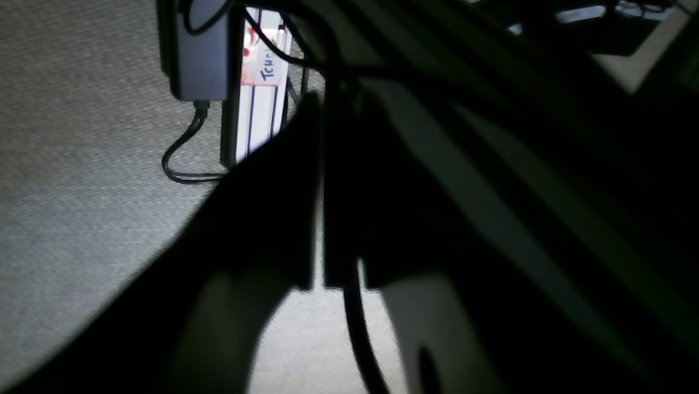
How far is the grey power brick @ (197, 14) from where the picture was taken? In millimetres, please. Return JSON.
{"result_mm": 503}
Give me the depth of pixel (24, 45). In millimetres, please. Return JSON.
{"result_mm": 535}
Pixel (134, 48) — depth? In millimetres, please. Return JSON.
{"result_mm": 573}
Say the depth of pixel (115, 262). In millimetres, please. Return JSON.
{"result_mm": 802}
Give me the range from the camera to pixel (17, 73). In millimetres, please. Return JSON.
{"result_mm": 552}
Roughly how far is pixel (17, 73) from the grey power brick @ (197, 14) in the actual scene? In millimetres, please. Return JSON.
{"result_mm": 255}
